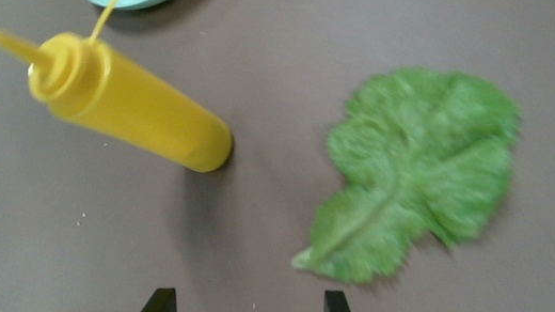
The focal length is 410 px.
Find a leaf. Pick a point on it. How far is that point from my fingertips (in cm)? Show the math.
Where the fingertips would meet: at (252, 310), depth ≈ 16.4 cm
Leaf: at (415, 170), depth ≈ 26.6 cm
Forward = object depth - fingertip depth = 26.6 - 16.4 = 10.2 cm
Right of the fingertips ≈ 9.9 cm
Down from the fingertips ≈ -5.3 cm
Total distance = √(forward² + right² + down²) = √(10.2² + 9.9² + (-5.3)²) = 15.2 cm
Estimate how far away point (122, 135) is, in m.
0.25
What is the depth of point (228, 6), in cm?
37.6
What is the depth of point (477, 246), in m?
0.25
